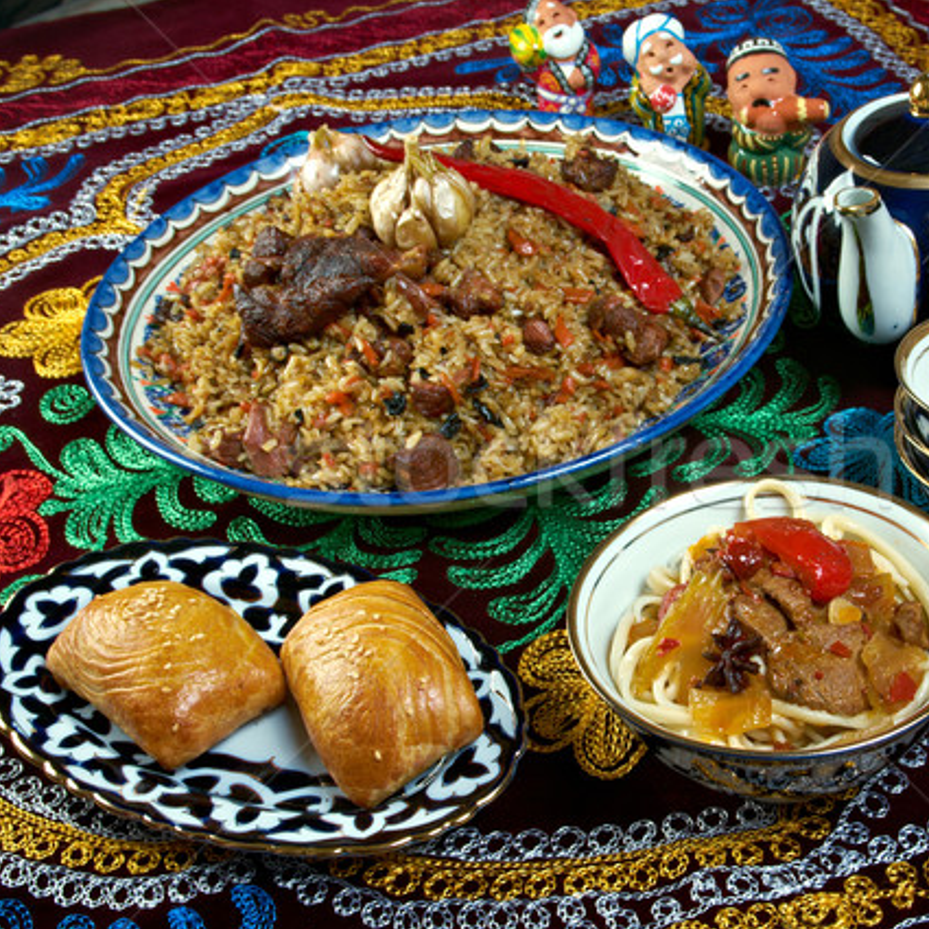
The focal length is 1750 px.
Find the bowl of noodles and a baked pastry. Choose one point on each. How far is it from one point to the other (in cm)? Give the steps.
Bowl of noodles: at (779, 632), depth ≈ 71.6 cm
Baked pastry: at (167, 667), depth ≈ 71.9 cm
Offset across the image ≈ 25.1 cm
Depth offset = 71.9 - 71.6 = 0.3 cm
Distance = √(offset across the image² + depth offset²) = √(25.1² + 0.3²) = 25.1 cm
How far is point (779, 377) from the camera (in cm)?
93.7
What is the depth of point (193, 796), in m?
0.704
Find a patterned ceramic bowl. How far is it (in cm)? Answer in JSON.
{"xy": [726, 510], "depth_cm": 77.1}
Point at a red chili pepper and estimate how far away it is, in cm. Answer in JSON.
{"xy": [584, 219], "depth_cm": 96.8}
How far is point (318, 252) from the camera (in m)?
0.919
